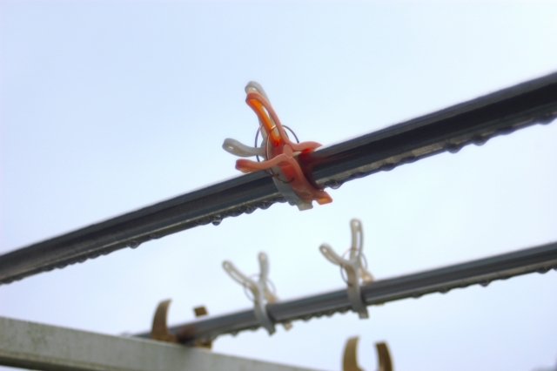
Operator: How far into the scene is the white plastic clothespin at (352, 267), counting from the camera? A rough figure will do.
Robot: Around 91 cm.
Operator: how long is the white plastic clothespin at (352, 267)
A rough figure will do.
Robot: Around 8 cm, longest side.
